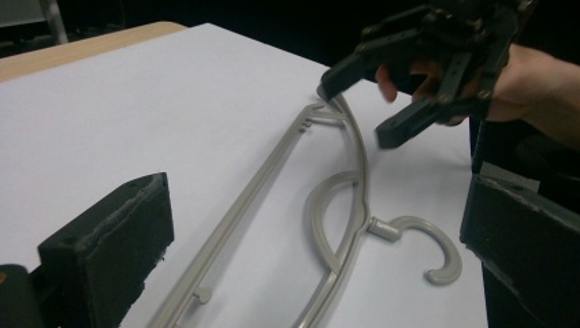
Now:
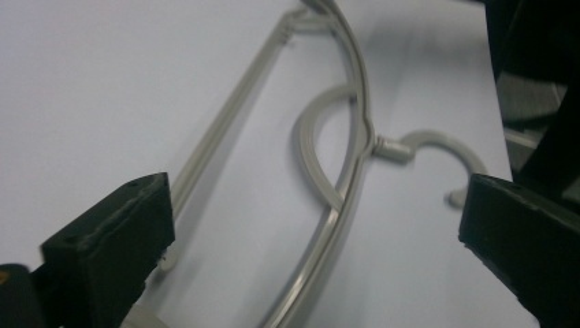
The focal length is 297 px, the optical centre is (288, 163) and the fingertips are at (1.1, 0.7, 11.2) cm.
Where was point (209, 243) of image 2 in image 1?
[233, 287]
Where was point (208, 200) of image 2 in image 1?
[235, 253]
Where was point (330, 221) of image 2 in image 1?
[329, 281]
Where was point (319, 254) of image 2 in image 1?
[319, 307]
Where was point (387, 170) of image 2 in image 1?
[378, 246]
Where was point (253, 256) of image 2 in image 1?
[266, 302]
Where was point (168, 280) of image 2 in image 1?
[199, 312]
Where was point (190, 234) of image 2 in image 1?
[219, 278]
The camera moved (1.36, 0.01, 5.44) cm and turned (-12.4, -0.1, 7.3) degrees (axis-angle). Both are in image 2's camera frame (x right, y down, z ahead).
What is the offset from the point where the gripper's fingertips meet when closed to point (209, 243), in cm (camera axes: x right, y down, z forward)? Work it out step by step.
Same point in image 1: (233, 287)
Lens distortion: small
Without the rotation = (233, 287) rotated by (12.4, 0.1, -7.3) degrees = (248, 222)
Parallax in x = 248 - 209 = 39 px
Pixels from centre = 248 - 288 = -40 px
Depth = (focal length × move right - pixels from centre × move ahead) / parallax = (297 × 1.36 - (-40) × 5.44) / 39 = (403.92 - (-217.6)) / 39 = 621.52 / 39 = 15.9 cm
Right of the camera = (x - centre x) × depth / focal length = (209 - 288) × 15.9 / 297 = -4.2 cm
Down from the camera = (y - centre y) × depth / focal length = (243 - 163) × 15.9 / 297 = 4.3 cm
From the fingertips = (right, down, depth) - fingertips = (-4.2, 4.3, 15.9) - (1.1, 0.7, 11.2) = (-5.3, 3.6, 4.7) cm
Would closing now pinch that exact spot? no
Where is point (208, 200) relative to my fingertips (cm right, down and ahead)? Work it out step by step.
Same point in image 1: (235, 253)
Lens distortion: small
Without the rotation = (235, 253) rotated by (12.4, 0.1, -7.3) degrees = (245, 192)
Parallax in x = 245 - 208 = 37 px
Pixels from centre = 245 - 288 = -43 px
Depth = (focal length × move right - pixels from centre × move ahead) / parallax = (297 × 1.36 - (-43) × 5.44) / 37 = (403.92 - (-233.92)) / 37 = 637.84 / 37 = 17.2 cm
Right of the camera = (x - centre x) × depth / focal length = (208 - 288) × 17.2 / 297 = -4.6 cm
Down from the camera = (y - centre y) × depth / focal length = (200 - 163) × 17.2 / 297 = 2.1 cm
From the fingertips = (right, down, depth) - fingertips = (-4.6, 2.1, 17.2) - (1.1, 0.7, 11.2) = (-5.7, 1.4, 6.0) cm
Would closing now pinch that exact spot? no
